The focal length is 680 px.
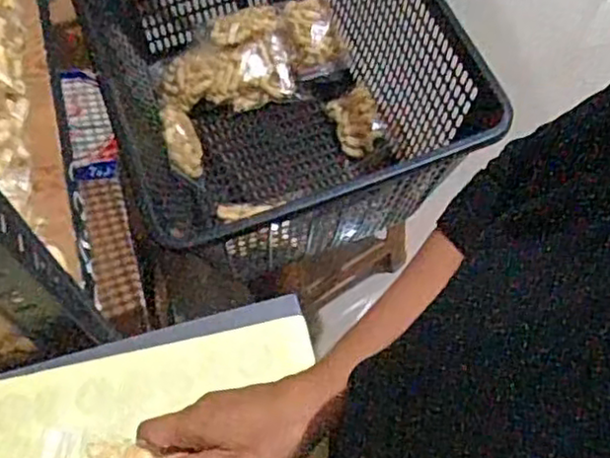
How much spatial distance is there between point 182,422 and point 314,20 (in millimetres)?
726

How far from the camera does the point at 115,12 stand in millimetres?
1035

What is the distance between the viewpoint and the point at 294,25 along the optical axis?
1.018 m

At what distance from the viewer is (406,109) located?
3.134ft

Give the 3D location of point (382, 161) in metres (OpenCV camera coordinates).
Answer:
(0.119, -0.105, 1.023)

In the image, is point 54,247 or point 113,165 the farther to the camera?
point 113,165

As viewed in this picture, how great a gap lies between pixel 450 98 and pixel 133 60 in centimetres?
53.5

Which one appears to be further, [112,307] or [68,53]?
[68,53]

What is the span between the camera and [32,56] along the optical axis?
2.217ft

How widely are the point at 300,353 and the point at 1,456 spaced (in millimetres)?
224

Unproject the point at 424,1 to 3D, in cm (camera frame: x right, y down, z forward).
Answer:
(14.8, -28.1, 81.2)

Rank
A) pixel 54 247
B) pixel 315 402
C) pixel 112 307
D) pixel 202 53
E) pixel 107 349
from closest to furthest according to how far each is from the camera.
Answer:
pixel 315 402 < pixel 107 349 < pixel 54 247 < pixel 112 307 < pixel 202 53

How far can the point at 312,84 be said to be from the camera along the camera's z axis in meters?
1.052

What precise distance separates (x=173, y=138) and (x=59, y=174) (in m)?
0.355

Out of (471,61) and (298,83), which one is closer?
(471,61)

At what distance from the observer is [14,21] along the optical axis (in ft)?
2.088

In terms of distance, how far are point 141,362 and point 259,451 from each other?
15.5 centimetres

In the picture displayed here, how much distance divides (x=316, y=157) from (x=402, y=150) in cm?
13.2

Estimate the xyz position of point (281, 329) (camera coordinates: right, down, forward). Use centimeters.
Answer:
(-1.8, 7.8, 54.4)

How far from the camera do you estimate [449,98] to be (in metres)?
0.832

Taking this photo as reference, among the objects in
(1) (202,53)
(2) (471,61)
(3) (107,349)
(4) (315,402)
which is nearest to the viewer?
(4) (315,402)

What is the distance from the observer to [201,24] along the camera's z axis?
1.082m

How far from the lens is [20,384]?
522mm
